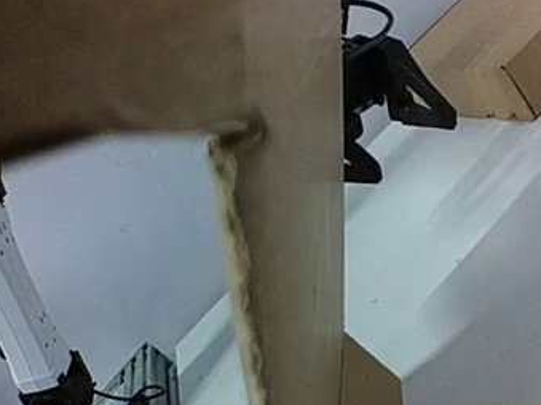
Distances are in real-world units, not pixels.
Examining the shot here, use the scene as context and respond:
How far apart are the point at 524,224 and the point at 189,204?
0.461m

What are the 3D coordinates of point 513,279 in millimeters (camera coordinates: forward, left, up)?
(357, -170, -52)

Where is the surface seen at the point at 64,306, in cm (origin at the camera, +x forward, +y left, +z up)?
(73.4, 29.4, -14.2)

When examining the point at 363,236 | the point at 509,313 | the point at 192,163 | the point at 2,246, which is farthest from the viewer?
the point at 192,163

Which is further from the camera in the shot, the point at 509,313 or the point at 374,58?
the point at 374,58

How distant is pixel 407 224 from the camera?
20.54 inches

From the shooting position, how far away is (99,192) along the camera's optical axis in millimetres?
707

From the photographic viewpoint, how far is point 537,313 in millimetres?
317

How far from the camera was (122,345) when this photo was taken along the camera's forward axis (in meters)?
0.767

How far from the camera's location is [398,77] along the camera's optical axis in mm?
387

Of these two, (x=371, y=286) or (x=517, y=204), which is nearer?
(x=517, y=204)

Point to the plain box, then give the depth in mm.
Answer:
(532, 34), 462 mm

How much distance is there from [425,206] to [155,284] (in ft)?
1.328

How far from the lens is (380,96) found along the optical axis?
0.420m

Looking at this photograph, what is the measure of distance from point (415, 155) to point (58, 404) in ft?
1.595

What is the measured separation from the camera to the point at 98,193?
0.707 metres

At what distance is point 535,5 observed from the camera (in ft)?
1.650

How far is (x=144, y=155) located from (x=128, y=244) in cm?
12.4
